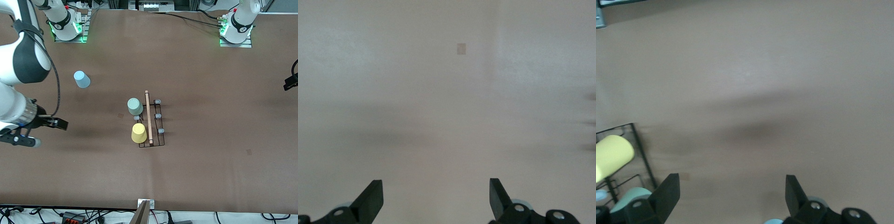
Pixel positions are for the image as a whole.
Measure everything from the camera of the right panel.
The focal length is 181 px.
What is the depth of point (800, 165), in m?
0.478
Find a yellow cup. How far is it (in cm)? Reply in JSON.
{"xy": [612, 154], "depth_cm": 36.9}
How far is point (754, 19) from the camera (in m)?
0.427
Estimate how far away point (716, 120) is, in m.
0.470
